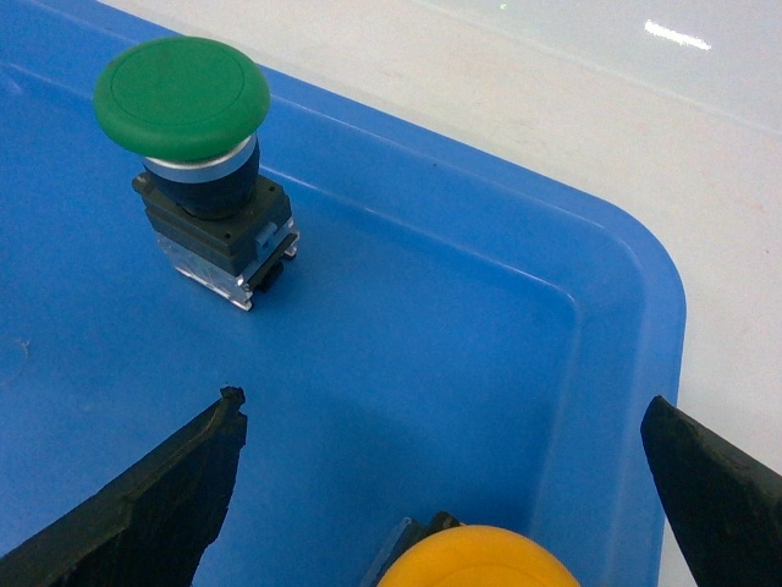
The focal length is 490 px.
Would the yellow cap at [483, 561] need a longer hook than the green button at [185, 97] to pull it in to the camera?
Answer: no
If I drag the yellow cap at [483, 561] straight toward the green button at [185, 97], which way does it move in the image, right or left?
Answer: left
A tight bounding box around the yellow cap at [483, 561] must grow to also include the green button at [185, 97]. Which side edge has to be pushed outward, the left or right one?
Answer: left
Suppose one were moved onto the camera's line of sight to the other, both keeping their distances. Which of the yellow cap at [483, 561] or the green button at [185, 97] would do the blocking?
Answer: the yellow cap
